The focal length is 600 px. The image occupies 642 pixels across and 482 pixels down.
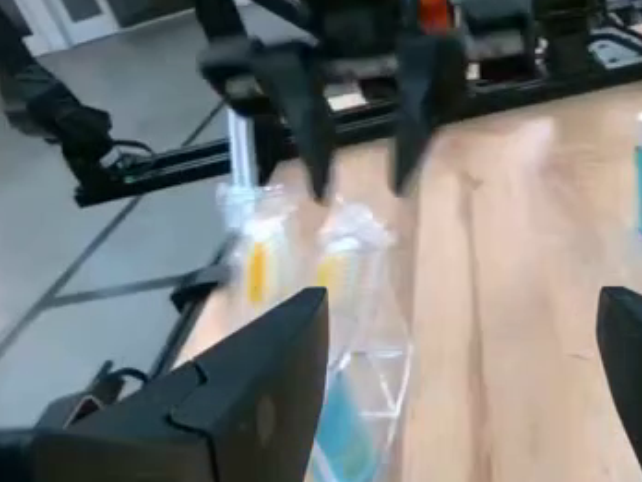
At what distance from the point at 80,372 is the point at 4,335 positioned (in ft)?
1.889

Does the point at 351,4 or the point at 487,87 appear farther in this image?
the point at 487,87

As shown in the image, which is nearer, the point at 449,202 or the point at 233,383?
the point at 233,383

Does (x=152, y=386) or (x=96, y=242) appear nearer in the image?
(x=152, y=386)

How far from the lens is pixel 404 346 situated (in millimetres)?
395

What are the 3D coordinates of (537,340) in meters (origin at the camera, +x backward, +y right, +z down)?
(-0.354, 0.133, 0.061)

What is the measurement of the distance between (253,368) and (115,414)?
0.016 meters

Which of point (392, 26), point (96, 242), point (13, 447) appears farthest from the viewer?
point (96, 242)

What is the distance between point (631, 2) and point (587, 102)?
161.4 centimetres

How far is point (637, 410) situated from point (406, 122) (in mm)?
215

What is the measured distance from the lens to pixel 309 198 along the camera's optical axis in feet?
2.033

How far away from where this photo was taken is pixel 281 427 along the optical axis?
0.268 ft

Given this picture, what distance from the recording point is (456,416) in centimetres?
33.4

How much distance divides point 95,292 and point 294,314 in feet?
8.292

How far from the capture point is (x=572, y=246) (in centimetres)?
41.4

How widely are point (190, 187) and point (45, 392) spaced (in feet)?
4.185

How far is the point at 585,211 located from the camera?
1.446 ft

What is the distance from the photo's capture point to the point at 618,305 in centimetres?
9.3

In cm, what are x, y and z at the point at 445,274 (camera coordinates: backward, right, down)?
(-44.1, 9.4, 2.5)

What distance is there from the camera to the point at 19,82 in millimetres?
698

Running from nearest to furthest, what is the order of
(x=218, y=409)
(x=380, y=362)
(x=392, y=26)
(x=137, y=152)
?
(x=218, y=409) < (x=392, y=26) < (x=380, y=362) < (x=137, y=152)

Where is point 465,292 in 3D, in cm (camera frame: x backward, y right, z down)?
(-41.5, 10.3, 3.7)

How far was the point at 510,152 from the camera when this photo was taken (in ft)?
1.833
